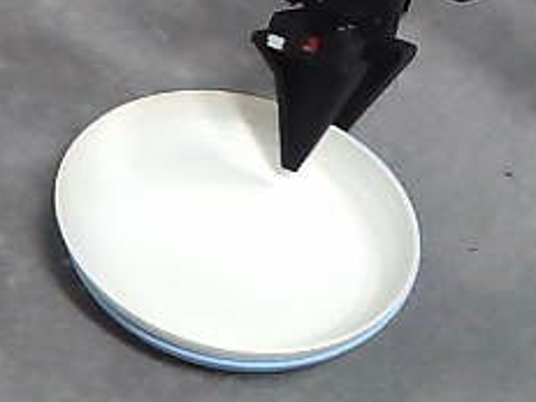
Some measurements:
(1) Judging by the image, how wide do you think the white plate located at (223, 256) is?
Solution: About 202 mm, judging by the image.
